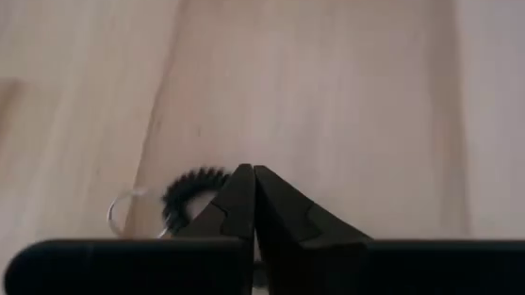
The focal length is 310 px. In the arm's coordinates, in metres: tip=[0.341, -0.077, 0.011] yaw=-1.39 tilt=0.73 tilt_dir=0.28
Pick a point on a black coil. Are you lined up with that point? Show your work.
Black coil: at (204, 182)
Spot straight below the gripper: (254, 190)
Offset right in the image ≈ -0.021 m
Offset up in the image ≈ 0.003 m
Image right, in the arm's axes = (cos(yaw), sin(yaw)) = (cos(-1.39), sin(-1.39)) = (0.180, -0.984)
Image up, in the arm's axes = (-sin(yaw), cos(yaw)) = (0.984, 0.180)
Move = offset right × image right + offset up × image up = -0.021 × (0.180, -0.984) + 0.003 × (0.984, 0.180) = (-0.001, 0.021) m
New position = tip + move = (0.341, -0.077) + (-0.001, 0.021) = (0.340, -0.056) m
Length of the move = √((-0.001)² + 0.021²) = 0.021 m
Lined up (within 0.02 m)? 0.021 ≥ 0.02, so no
